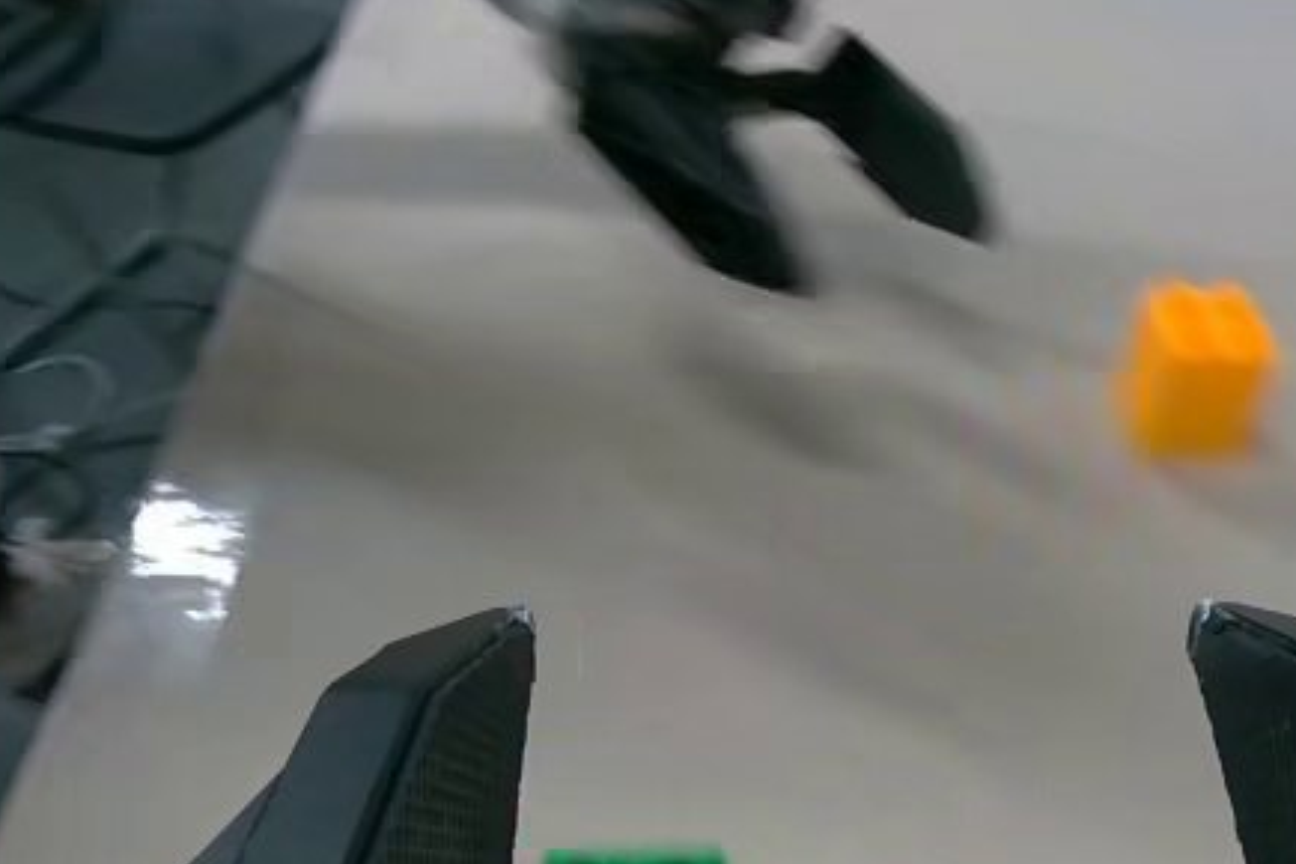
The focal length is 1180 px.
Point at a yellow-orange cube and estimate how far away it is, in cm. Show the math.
Pixel: (1196, 379)
Edges: (1196, 287), (1196, 457)
Size in the image = 457 − 287 = 170 px
Actual size ≈ 4.8 cm
Depth = focal length × actual size ÷ size in the image = 1180 × 4.8 ÷ 170 = 33.3 cm
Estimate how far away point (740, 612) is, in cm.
27.7
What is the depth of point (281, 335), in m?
0.349
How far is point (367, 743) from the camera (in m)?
0.072
